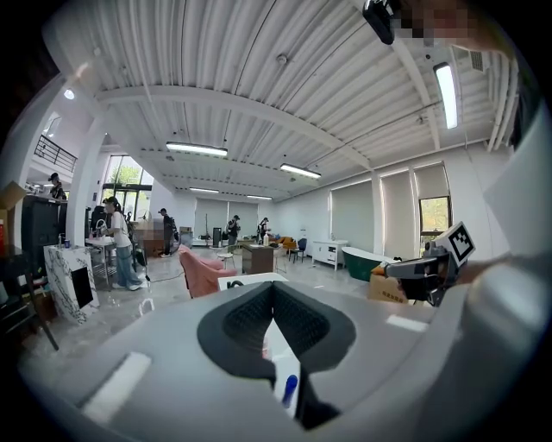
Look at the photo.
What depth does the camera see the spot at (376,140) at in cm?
about 201 centimetres

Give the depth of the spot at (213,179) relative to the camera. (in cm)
about 467 centimetres

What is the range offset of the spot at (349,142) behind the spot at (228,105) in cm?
about 80 centimetres

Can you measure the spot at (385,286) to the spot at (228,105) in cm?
about 336 centimetres

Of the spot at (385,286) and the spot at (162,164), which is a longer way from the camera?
the spot at (162,164)

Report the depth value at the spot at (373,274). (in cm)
about 171 centimetres

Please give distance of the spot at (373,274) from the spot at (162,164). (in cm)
about 578 centimetres

